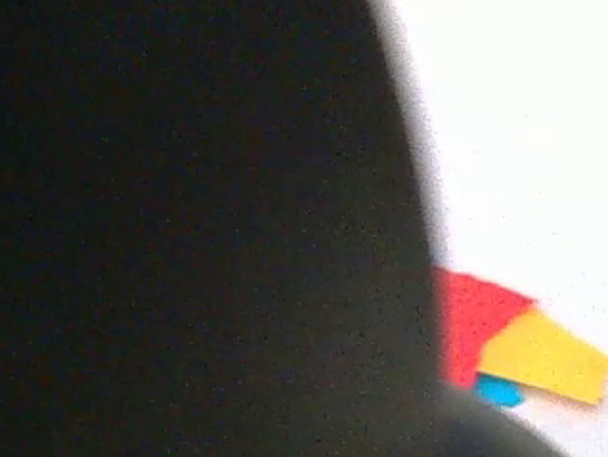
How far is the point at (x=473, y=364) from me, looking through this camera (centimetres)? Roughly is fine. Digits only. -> 32
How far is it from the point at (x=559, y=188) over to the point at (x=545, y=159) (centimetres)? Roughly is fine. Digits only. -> 2
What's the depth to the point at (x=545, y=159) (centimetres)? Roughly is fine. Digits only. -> 39
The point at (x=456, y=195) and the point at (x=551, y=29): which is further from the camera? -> point at (x=551, y=29)
